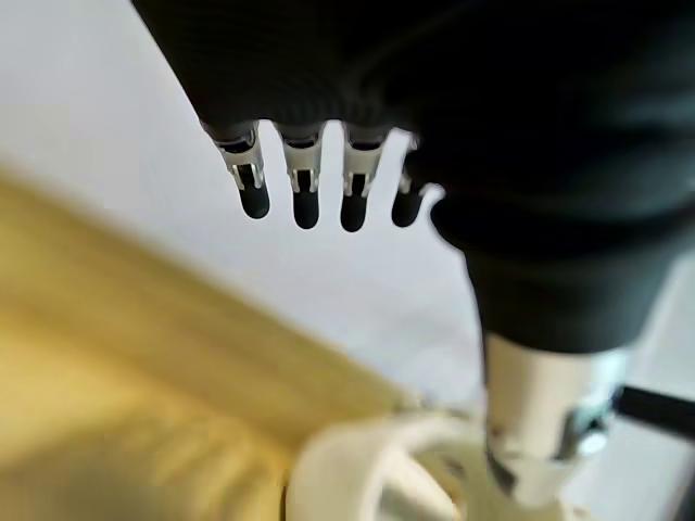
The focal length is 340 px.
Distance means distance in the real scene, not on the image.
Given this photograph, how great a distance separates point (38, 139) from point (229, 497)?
0.21m

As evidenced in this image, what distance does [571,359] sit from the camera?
6.3cm

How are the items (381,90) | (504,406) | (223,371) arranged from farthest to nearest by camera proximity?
(223,371), (504,406), (381,90)

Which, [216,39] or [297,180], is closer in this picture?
[216,39]

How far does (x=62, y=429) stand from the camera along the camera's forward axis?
0.12m

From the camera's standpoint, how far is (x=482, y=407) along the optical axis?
291 millimetres

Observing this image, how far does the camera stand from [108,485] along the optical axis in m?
0.12

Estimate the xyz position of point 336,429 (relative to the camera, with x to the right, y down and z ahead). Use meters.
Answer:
(-0.011, 0.085, 0.193)

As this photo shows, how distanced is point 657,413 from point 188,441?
268 mm

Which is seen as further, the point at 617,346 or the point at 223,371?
the point at 223,371

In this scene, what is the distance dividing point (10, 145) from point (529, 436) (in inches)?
10.69

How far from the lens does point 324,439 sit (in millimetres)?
182

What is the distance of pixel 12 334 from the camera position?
0.13 meters

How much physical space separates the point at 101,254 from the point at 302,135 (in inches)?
4.79

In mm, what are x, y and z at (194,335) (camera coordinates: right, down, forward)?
(-81, 28, 172)

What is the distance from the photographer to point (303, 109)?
0.07m

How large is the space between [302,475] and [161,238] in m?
0.16

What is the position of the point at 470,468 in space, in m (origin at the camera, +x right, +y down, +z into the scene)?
(0.049, 0.080, 0.145)

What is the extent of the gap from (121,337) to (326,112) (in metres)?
0.15

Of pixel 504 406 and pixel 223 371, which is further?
pixel 223 371

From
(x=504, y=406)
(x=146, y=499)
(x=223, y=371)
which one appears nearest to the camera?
(x=504, y=406)

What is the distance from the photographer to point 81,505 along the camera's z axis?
0.12 meters

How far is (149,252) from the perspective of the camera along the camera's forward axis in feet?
0.55
